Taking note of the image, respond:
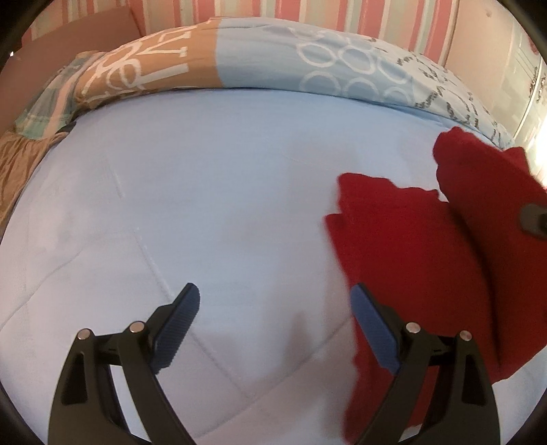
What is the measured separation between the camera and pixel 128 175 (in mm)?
255

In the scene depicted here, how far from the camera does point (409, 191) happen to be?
0.763 ft

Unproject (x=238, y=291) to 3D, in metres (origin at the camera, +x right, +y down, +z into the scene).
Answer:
(-0.030, 0.057, 0.173)

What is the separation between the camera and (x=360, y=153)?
29.1 centimetres

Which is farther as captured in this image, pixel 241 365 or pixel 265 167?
pixel 265 167

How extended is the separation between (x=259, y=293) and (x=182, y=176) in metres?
0.180

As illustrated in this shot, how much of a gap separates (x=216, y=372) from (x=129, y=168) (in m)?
0.301

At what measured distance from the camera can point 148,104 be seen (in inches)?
15.91

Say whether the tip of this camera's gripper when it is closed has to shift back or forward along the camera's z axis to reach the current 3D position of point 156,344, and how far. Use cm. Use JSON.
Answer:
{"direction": "back", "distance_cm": 6.9}

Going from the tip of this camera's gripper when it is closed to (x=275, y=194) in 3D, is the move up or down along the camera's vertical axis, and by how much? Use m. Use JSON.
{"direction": "up", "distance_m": 0.069}

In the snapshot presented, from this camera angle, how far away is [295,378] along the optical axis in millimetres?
133

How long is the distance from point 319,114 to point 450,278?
347 millimetres

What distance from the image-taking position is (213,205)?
0.226 m

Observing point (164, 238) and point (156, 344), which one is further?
point (164, 238)

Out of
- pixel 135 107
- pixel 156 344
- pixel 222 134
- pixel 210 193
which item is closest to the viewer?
pixel 156 344

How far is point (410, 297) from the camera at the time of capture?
0.161 m

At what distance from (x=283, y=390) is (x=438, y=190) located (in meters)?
0.343

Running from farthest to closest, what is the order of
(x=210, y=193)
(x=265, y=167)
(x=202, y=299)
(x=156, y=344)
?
(x=265, y=167) > (x=210, y=193) > (x=202, y=299) > (x=156, y=344)

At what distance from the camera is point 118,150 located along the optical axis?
0.959 ft

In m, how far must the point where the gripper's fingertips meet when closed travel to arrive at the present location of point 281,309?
0.050

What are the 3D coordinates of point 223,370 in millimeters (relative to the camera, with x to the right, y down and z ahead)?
(-39, 115, 134)

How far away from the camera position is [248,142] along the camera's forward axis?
29.4cm

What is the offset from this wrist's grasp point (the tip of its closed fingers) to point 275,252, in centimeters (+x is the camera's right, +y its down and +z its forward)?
(0.1, -0.9, 6.5)

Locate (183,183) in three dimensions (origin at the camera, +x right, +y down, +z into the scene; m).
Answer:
(-0.114, -0.051, 0.244)

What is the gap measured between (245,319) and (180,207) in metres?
0.142

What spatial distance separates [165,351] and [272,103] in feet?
1.427

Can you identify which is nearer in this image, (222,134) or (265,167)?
(265,167)
